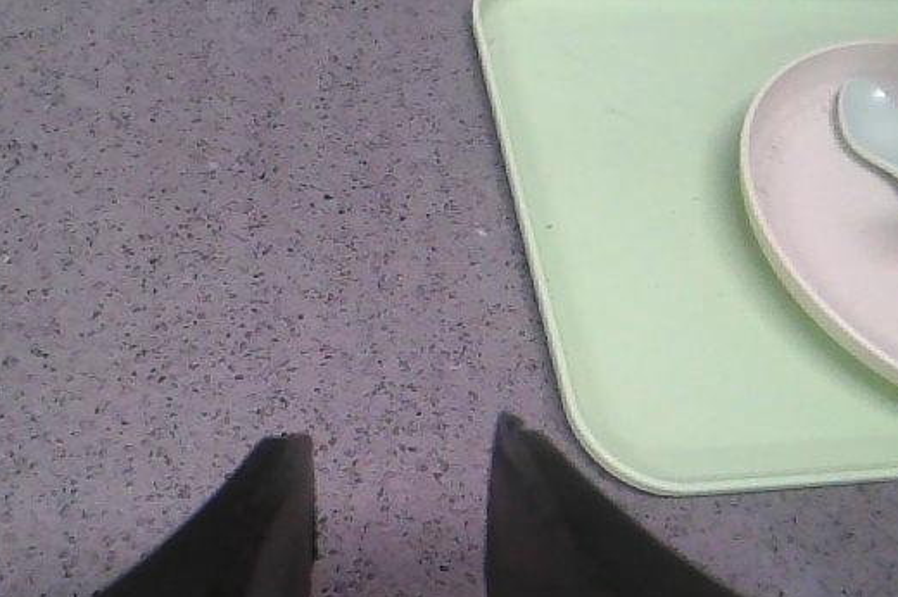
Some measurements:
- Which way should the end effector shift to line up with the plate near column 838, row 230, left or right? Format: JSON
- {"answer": "right"}
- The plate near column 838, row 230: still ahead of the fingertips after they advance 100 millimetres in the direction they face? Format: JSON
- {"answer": true}
